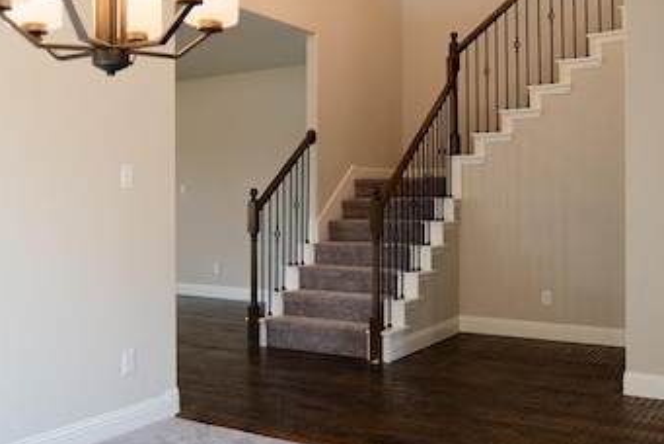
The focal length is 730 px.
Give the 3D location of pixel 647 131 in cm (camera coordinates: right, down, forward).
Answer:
(175, -51, 408)

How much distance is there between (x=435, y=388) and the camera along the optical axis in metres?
4.33

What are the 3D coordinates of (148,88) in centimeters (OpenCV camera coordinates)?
(-94, -68, 364)

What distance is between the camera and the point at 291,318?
5549 mm

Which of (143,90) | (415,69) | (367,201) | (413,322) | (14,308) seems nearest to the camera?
(14,308)

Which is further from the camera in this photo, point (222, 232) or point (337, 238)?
point (222, 232)

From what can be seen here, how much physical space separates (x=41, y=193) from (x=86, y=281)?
48 centimetres

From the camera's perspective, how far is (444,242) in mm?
5852

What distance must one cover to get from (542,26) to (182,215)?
14.0 ft

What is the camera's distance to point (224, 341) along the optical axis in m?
5.63

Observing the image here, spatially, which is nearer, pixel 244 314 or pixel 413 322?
pixel 413 322

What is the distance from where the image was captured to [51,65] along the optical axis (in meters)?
3.13

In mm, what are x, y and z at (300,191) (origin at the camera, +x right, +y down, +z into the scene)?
(-279, -269, 6387)

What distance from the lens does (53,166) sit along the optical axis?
3179 mm

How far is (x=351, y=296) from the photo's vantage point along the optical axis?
17.9 ft

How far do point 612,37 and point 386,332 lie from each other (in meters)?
2.76

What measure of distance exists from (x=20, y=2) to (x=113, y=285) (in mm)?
2061

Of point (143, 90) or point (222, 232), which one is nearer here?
point (143, 90)

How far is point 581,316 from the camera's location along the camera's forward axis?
18.5ft

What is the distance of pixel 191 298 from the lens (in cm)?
783

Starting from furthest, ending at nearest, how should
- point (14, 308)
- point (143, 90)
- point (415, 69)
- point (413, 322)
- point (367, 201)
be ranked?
point (415, 69), point (367, 201), point (413, 322), point (143, 90), point (14, 308)

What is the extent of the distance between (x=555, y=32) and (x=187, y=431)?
5.17 metres

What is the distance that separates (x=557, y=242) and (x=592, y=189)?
1.58ft
